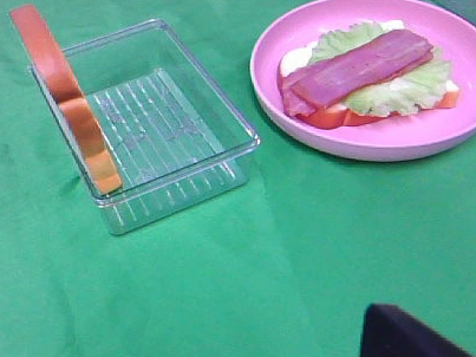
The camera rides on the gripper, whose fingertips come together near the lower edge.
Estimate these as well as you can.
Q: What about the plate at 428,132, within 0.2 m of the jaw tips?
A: no
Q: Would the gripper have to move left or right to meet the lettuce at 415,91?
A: right
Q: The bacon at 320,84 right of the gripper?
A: yes
